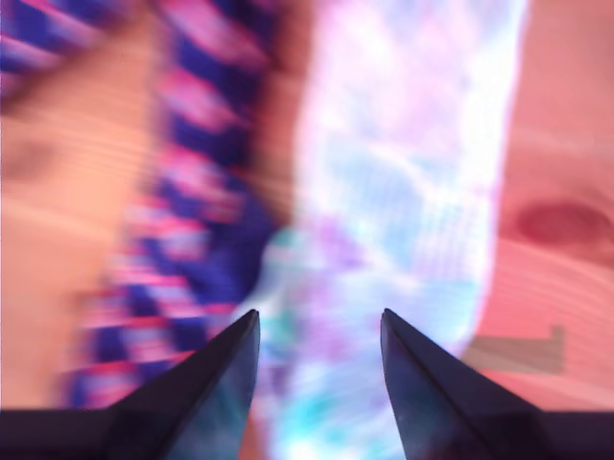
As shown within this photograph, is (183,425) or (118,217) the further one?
(118,217)

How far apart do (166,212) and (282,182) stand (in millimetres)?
54

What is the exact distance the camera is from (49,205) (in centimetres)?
23.3

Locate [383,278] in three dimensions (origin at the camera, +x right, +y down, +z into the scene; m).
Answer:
(0.031, 0.020, 0.190)

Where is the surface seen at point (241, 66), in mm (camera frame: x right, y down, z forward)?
(-31, -72, 188)

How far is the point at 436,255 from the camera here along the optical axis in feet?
0.609

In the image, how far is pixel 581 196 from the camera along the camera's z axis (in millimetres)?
173

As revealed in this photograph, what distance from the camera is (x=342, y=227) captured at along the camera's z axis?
195 mm

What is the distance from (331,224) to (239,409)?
0.105m

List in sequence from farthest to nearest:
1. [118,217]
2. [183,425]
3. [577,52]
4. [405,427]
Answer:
[118,217]
[577,52]
[405,427]
[183,425]

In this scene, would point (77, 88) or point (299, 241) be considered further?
point (77, 88)

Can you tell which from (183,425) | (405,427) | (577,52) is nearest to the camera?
(183,425)

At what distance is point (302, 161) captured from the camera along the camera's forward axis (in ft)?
0.656

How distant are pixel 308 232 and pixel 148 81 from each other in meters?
0.112

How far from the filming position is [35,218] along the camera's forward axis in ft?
0.772

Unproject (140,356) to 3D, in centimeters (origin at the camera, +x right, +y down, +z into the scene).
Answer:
(-8.2, 5.9, 20.7)

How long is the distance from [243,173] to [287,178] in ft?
0.068

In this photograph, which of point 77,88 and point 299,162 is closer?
point 299,162

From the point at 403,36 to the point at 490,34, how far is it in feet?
0.116

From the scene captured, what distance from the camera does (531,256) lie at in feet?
0.582

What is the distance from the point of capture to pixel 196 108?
180mm

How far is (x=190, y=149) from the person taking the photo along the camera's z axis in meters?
0.180

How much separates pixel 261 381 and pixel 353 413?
0.043 m
